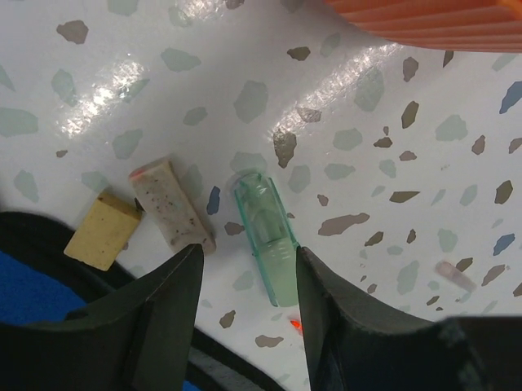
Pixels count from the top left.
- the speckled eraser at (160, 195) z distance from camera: 149 millimeters
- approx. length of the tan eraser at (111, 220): 34 millimeters
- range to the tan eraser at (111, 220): 148 millimeters
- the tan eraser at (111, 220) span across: 21 millimeters
